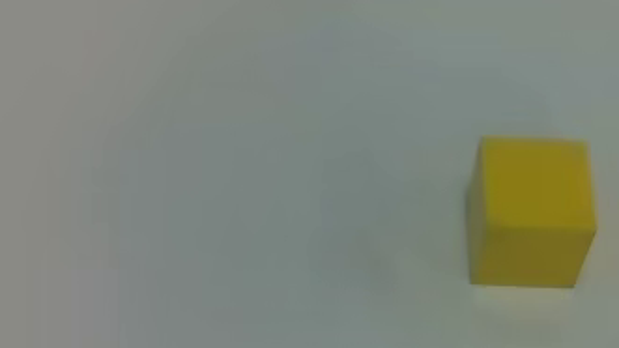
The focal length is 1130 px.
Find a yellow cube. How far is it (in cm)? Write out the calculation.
Pixel: (530, 197)
Edges: (529, 284), (534, 138)
Apparent span = √((534 - 529)² + (284 - 138)²) = 146 px
Actual span ≈ 5.5 cm
Depth = focal length · actual span / apparent span = 1130 · 5.5 / 146 = 42.6 cm
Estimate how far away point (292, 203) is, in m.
0.447
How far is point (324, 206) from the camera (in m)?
0.447
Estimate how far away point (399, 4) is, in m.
0.514
